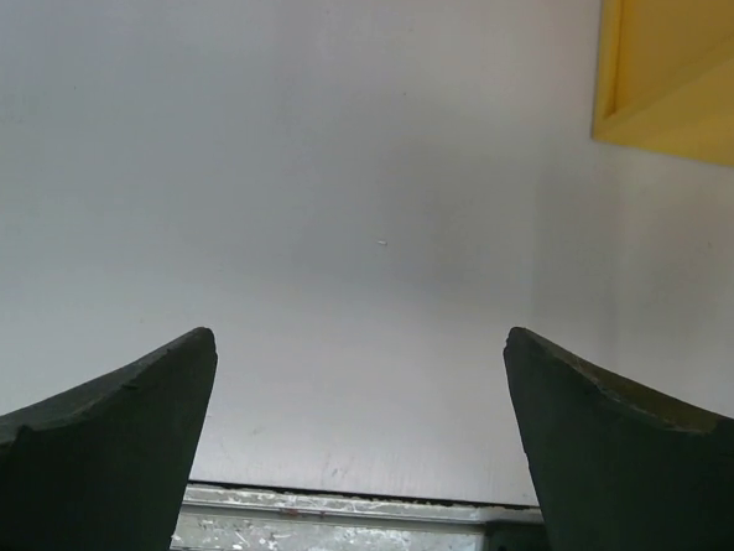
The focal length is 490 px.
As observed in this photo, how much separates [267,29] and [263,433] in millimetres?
290

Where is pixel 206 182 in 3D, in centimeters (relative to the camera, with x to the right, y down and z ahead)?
(-11.2, -6.5, 33.8)

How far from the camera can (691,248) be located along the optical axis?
15.46 inches

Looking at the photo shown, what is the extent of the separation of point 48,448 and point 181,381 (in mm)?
50

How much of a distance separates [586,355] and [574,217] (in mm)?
108

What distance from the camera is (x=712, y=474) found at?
6.2 centimetres

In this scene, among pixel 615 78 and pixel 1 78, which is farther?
pixel 615 78

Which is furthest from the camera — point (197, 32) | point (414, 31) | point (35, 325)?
point (414, 31)

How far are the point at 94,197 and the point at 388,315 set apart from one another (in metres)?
0.217

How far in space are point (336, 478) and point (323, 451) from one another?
0.021 meters

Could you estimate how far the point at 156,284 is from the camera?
0.327 m

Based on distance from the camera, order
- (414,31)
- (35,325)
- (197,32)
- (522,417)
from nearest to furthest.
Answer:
(522,417) < (35,325) < (197,32) < (414,31)

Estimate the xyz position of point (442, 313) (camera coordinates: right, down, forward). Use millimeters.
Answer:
(56, 28, 356)

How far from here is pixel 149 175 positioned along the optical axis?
1.091 ft

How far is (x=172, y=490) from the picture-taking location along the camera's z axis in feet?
0.375

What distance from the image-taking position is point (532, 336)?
0.133 metres

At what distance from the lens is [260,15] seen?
1.162 feet

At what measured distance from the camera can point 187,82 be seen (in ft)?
1.121

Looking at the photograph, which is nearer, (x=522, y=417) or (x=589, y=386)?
(x=589, y=386)

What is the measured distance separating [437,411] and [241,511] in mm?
152

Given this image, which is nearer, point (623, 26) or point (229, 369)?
point (229, 369)

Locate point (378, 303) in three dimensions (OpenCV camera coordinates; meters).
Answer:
(0.008, 0.021, 0.349)

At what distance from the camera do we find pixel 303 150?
1.150 feet
